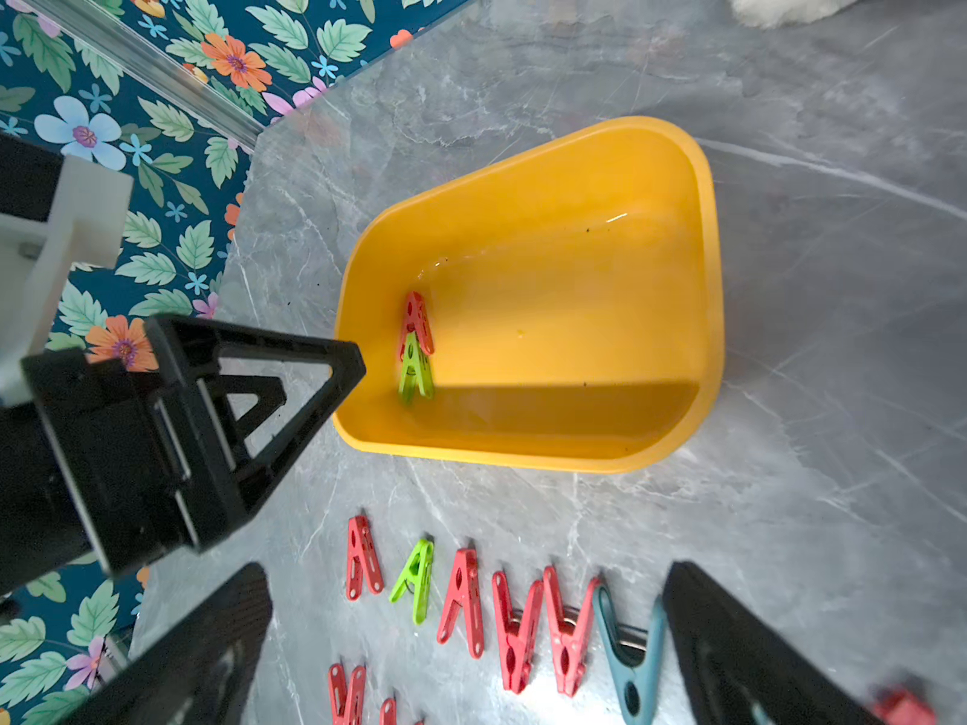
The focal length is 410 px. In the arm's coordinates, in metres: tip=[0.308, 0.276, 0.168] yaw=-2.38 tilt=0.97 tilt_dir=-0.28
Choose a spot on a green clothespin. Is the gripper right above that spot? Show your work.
Green clothespin: pixel (417, 368)
Where the gripper would land: (636, 540)
Gap right in the picture ≈ -0.141 m
Gap up in the picture ≈ 0.110 m
Picture right, in the arm's axes = (cos(yaw), sin(yaw)) = (cos(-2.38), sin(-2.38)) = (-0.724, -0.690)
Picture up, in the arm's axes = (-sin(yaw), cos(yaw)) = (0.690, -0.724)
Move = gap right × picture right + gap up × picture up = -0.141 × (-0.724, -0.690) + 0.110 × (0.690, -0.724) = (0.178, 0.018) m
New position = tip + move = (0.308, 0.276) + (0.178, 0.018) = (0.486, 0.294) m
Length of the move = √(0.178² + 0.018²) = 0.179 m
Lined up (within 0.02 m)? 0.179 ≥ 0.02, so no
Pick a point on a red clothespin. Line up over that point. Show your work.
Red clothespin: pixel (465, 572)
Where the gripper would land: (636, 540)
Gap right in the picture ≈ -0.102 m
Gap up in the picture ≈ -0.022 m
Picture right, in the arm's axes = (cos(yaw), sin(yaw)) = (cos(-2.38), sin(-2.38)) = (-0.724, -0.690)
Picture up, in the arm's axes = (-sin(yaw), cos(yaw)) = (0.690, -0.724)
Move = gap right × picture right + gap up × picture up = -0.102 × (-0.724, -0.690) + (-0.022) × (0.690, -0.724) = (0.059, 0.086) m
New position = tip + move = (0.308, 0.276) + (0.059, 0.086) = (0.367, 0.362) m
Length of the move = √(0.059² + 0.086²) = 0.104 m
Lined up already (within 0.02 m)? 0.104 ≥ 0.02, so no
